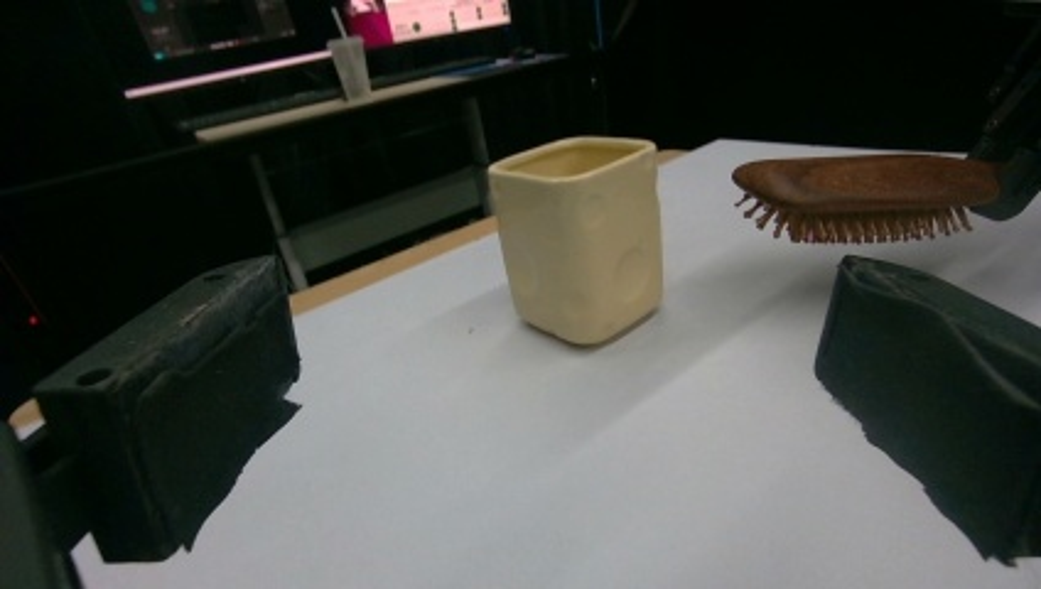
Q: Depth estimate for the brush at (894, 197), please.
A: 11.6 inches.
Q: How big is the cup at (575, 207) along its longest side?
A: 5.5 inches.
Q: 3 inches: is the cup at (575, 207) wider than that? Reply YES or NO.
A: YES.
